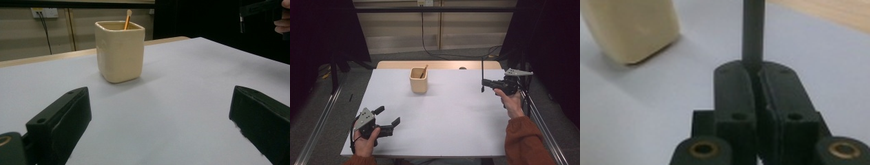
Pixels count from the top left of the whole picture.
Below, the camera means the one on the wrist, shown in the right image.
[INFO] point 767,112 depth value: 87 mm.
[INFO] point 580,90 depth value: 370 mm.
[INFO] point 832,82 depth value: 313 mm.
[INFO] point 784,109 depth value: 83 mm.
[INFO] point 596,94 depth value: 362 mm.
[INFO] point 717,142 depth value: 75 mm.
